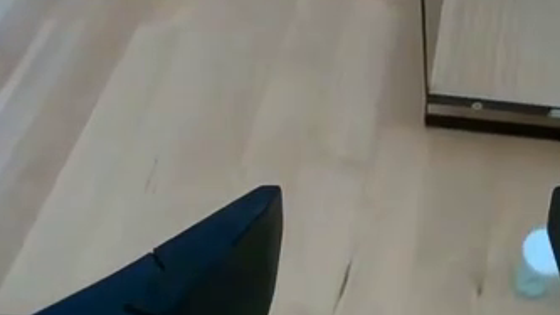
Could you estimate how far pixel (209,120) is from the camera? 17.9 inches
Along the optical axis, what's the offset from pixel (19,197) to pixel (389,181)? -2.4 inches
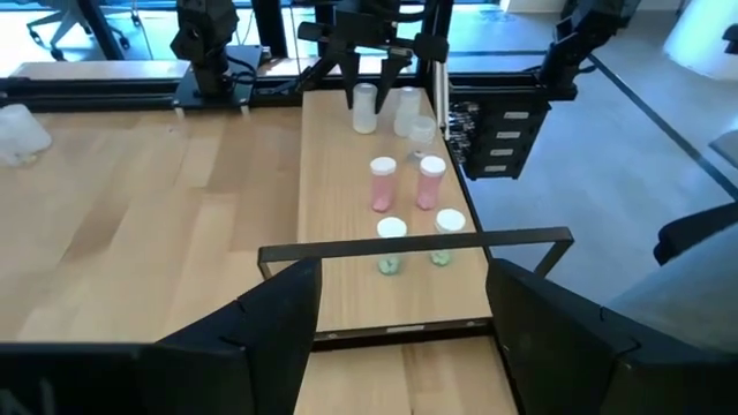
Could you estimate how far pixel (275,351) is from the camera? 2.7 inches
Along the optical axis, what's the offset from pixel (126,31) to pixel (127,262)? -85.4 inches
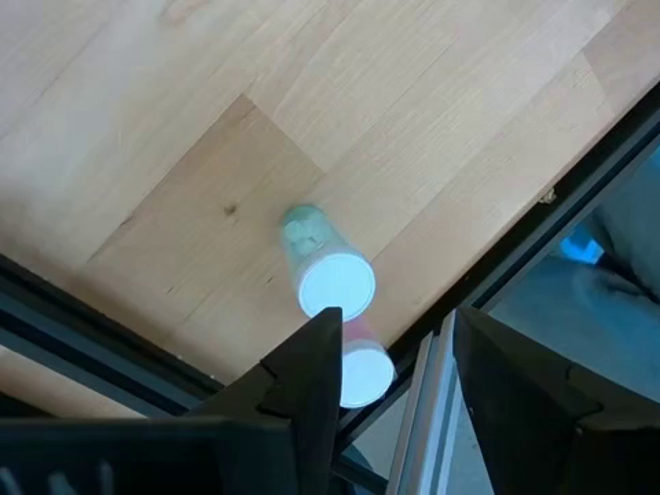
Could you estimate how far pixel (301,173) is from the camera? 7.6 inches
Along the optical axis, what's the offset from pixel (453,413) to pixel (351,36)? -1.5 inches
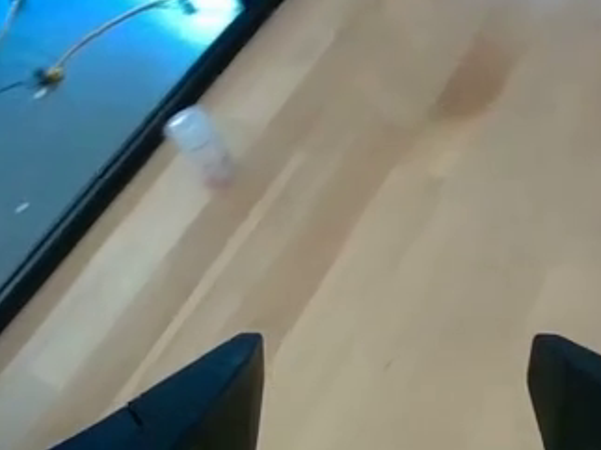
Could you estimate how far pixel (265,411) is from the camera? 14.8 inches
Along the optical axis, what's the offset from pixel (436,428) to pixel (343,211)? 5.2 inches
